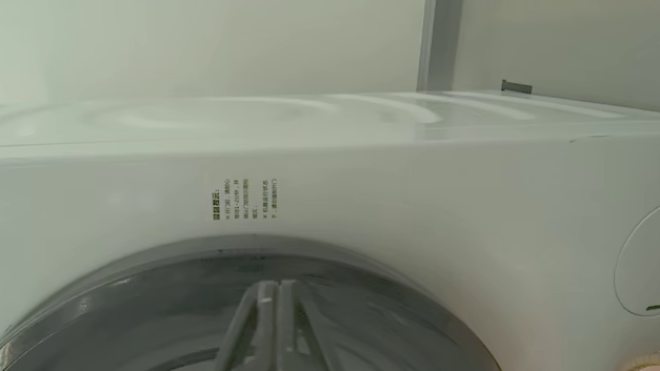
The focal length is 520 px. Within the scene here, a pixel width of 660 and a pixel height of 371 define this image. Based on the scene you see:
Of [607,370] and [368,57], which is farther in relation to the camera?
[368,57]

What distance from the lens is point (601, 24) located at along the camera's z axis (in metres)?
0.687

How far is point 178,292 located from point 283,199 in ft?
0.333

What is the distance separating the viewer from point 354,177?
391mm

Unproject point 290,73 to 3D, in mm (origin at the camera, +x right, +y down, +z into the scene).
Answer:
(-73, -193, 960)

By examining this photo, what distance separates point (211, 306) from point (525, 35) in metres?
0.682

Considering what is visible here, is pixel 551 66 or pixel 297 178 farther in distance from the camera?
pixel 551 66

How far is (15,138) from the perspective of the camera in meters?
0.386

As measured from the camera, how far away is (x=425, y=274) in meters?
0.417

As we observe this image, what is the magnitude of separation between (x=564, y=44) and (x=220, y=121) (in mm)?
514

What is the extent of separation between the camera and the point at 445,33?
1.014m

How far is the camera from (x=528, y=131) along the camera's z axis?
17.16 inches

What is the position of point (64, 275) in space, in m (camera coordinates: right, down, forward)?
(-0.191, 0.064, 0.357)

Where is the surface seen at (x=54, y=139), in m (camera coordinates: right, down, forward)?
(-0.202, -0.034, 0.378)

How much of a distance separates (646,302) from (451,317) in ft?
0.659

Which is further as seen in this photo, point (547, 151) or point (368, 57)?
point (368, 57)

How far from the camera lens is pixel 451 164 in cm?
40.5

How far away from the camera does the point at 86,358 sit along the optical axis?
35.1 centimetres

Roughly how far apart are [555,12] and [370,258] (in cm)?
54.7

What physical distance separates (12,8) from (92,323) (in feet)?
2.351

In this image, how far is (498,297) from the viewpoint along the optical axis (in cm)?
43.4
